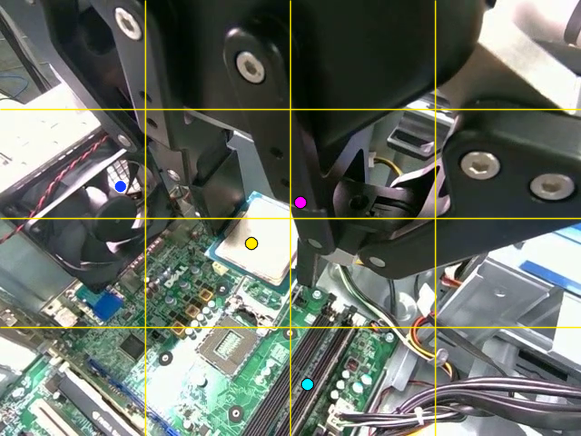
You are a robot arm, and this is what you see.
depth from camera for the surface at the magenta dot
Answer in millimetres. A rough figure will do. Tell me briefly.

Maybe 93 mm.

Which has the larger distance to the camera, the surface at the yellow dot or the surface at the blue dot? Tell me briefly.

the surface at the blue dot

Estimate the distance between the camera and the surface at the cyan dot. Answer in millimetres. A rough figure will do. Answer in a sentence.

It's about 281 mm away.

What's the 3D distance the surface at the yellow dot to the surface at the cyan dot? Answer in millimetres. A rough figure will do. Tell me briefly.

Around 182 mm.

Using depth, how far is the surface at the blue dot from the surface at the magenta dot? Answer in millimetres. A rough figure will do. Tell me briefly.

Estimated: 210 mm.

